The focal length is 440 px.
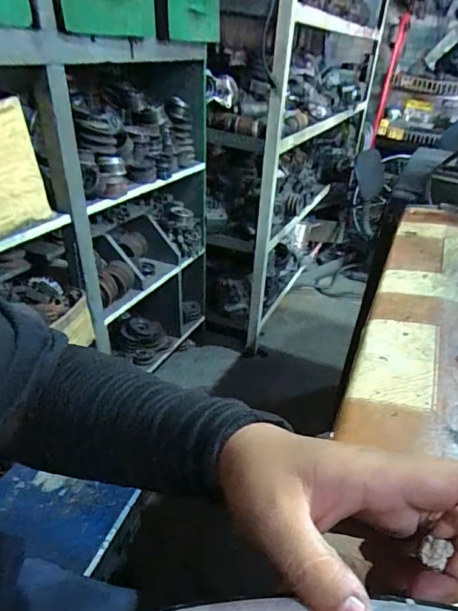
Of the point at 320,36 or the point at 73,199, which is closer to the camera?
the point at 73,199

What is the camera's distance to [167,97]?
1413mm

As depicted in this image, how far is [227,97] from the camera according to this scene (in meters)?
1.522

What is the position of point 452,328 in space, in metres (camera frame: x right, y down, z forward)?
(0.210, 0.024, 0.393)

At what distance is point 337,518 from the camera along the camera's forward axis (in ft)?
0.538

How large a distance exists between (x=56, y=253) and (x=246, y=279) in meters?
0.718

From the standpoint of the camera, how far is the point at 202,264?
1697 millimetres

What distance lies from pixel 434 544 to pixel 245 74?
1782 mm

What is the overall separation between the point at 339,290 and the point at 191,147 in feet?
3.862

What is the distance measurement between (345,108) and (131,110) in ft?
4.491

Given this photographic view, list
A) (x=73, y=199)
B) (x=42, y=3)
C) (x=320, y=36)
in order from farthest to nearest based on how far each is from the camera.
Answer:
(x=320, y=36)
(x=73, y=199)
(x=42, y=3)

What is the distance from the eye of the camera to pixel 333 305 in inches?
88.15

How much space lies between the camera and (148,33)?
110.0 centimetres

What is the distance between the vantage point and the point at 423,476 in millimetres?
153

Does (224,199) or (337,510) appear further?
(224,199)

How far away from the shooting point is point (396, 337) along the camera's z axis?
15.03 inches

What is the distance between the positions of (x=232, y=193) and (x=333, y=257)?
1296 mm

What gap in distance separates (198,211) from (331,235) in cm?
126.4

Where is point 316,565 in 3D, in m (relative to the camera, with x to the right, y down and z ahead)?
(0.032, 0.094, 0.141)

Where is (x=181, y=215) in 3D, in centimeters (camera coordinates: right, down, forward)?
(-14.1, -26.7, 155.6)

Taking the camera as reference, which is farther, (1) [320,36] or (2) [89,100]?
(1) [320,36]

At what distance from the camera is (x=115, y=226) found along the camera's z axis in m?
1.400

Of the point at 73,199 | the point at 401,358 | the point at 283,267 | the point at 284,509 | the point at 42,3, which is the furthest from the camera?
the point at 283,267
